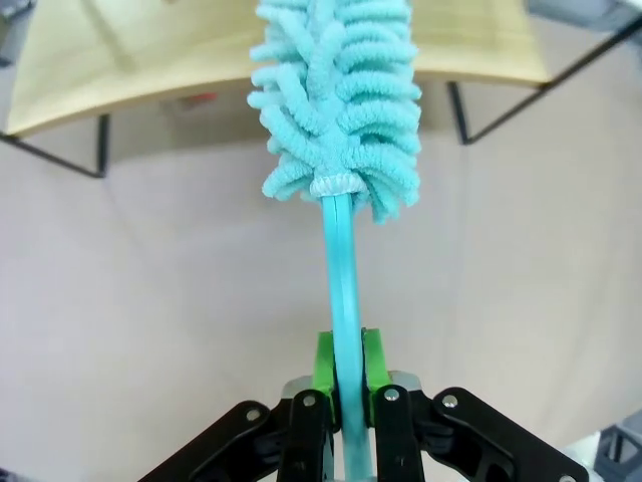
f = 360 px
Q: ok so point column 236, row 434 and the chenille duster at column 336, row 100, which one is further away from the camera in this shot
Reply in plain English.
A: Checking point column 236, row 434 against the chenille duster at column 336, row 100, the farther from the camera turns out to be the chenille duster at column 336, row 100.
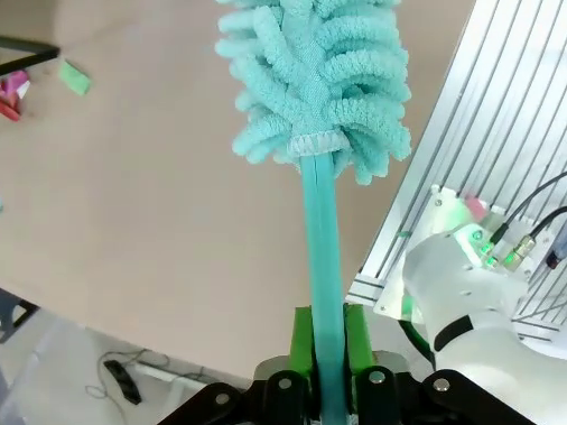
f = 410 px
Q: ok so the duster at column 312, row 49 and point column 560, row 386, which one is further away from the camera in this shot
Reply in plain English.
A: Checking the duster at column 312, row 49 against point column 560, row 386, the farther from the camera turns out to be point column 560, row 386.
